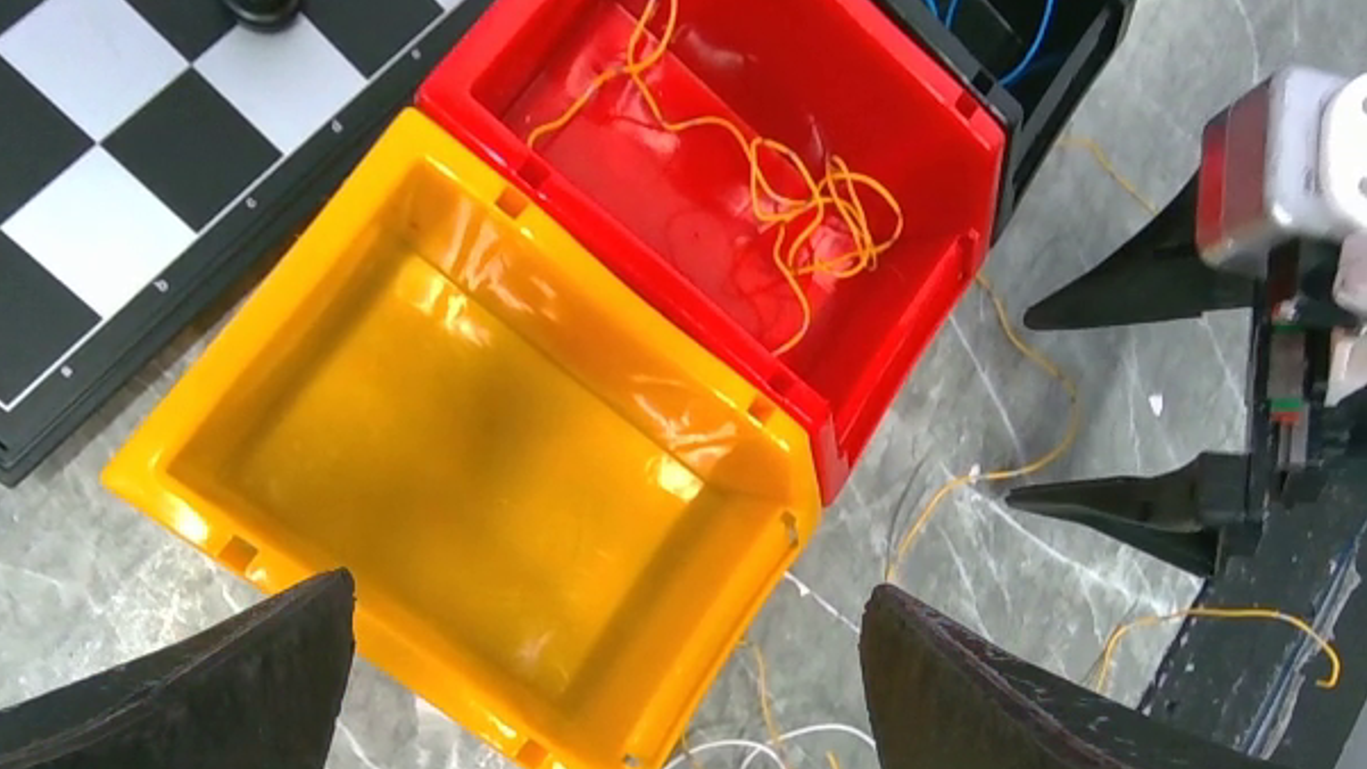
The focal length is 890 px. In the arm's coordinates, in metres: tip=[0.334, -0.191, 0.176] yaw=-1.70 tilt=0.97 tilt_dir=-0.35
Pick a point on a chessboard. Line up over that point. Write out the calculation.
Chessboard: at (126, 146)
Spot straight below the gripper: (481, 572)
Error right in the image ~ -0.108 m
Error up in the image ~ 0.123 m
Image right, in the arm's axes = (cos(yaw), sin(yaw)) = (cos(-1.70), sin(-1.70)) = (-0.129, -0.992)
Image up, in the arm's axes = (-sin(yaw), cos(yaw)) = (0.992, -0.129)
Move = error right * image right + error up * image up = -0.108 * (-0.129, -0.992) + 0.123 * (0.992, -0.129) = (0.136, 0.091) m
Goal = tip + move = (0.334, -0.191) + (0.136, 0.091) = (0.470, -0.100) m
Length of the move = sqrt(0.136**2 + 0.091**2) = 0.164 m
Lined up already (within 0.02 m)? 0.164 >= 0.02, so no
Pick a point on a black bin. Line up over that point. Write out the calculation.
Black bin: at (995, 21)
Spot straight below the gripper: (481, 572)
Error right in the image ~ 0.211 m
Error up in the image ~ 0.233 m
Image right, in the arm's axes = (cos(yaw), sin(yaw)) = (cos(-1.70), sin(-1.70)) = (-0.129, -0.992)
Image up, in the arm's axes = (-sin(yaw), cos(yaw)) = (0.992, -0.129)
Move = error right * image right + error up * image up = 0.211 * (-0.129, -0.992) + 0.233 * (0.992, -0.129) = (0.204, -0.239) m
Goal = tip + move = (0.334, -0.191) + (0.204, -0.239) = (0.538, -0.430) m
Length of the move = sqrt(0.204**2 + (-0.239)**2) = 0.314 m
Lined up already (within 0.02 m)? 0.314 >= 0.02, so no
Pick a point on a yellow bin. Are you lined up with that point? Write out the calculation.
Yellow bin: at (444, 408)
Spot straight below the gripper: (481, 572)
Error right in the image ~ -0.013 m
Error up in the image ~ 0.056 m
Image right, in the arm's axes = (cos(yaw), sin(yaw)) = (cos(-1.70), sin(-1.70)) = (-0.129, -0.992)
Image up, in the arm's axes = (-sin(yaw), cos(yaw)) = (0.992, -0.129)
Move = error right * image right + error up * image up = -0.013 * (-0.129, -0.992) + 0.056 * (0.992, -0.129) = (0.057, 0.006) m
Goal = tip + move = (0.334, -0.191) + (0.057, 0.006) = (0.391, -0.185) m
Length of the move = sqrt(0.057**2 + 0.006**2) = 0.057 m
Lined up (within 0.02 m)? 0.057 >= 0.02, so no
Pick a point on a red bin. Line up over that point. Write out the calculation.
Red bin: at (783, 51)
Spot straight below the gripper: (481, 572)
Error right in the image ~ 0.091 m
Error up in the image ~ 0.175 m
Image right, in the arm's axes = (cos(yaw), sin(yaw)) = (cos(-1.70), sin(-1.70)) = (-0.129, -0.992)
Image up, in the arm's axes = (-sin(yaw), cos(yaw)) = (0.992, -0.129)
Move = error right * image right + error up * image up = 0.091 * (-0.129, -0.992) + 0.175 * (0.992, -0.129) = (0.162, -0.113) m
Goal = tip + move = (0.334, -0.191) + (0.162, -0.113) = (0.496, -0.304) m
Length of the move = sqrt(0.162**2 + (-0.113)**2) = 0.198 m
Lined up already (within 0.02 m)? 0.198 >= 0.02, so no
